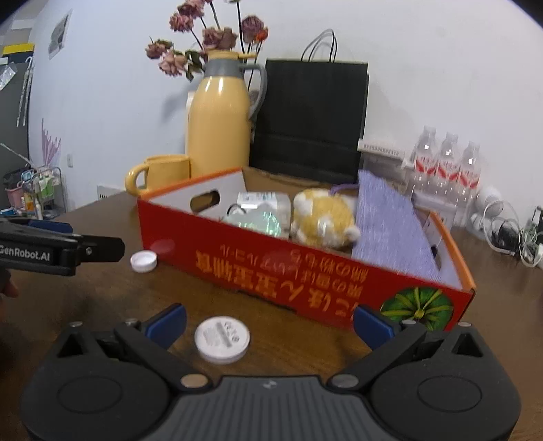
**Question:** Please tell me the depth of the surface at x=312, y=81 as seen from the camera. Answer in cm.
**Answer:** The depth is 52.0 centimeters.

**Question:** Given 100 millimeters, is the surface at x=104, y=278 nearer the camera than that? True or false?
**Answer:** False

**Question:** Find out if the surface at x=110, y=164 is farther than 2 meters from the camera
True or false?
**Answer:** False

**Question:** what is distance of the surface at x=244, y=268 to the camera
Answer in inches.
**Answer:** I'd estimate 8.4 inches.

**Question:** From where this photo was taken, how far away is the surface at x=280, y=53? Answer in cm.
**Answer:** 61.7 centimeters from the camera.

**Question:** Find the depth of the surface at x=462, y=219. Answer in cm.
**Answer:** It's 52.5 centimeters away.

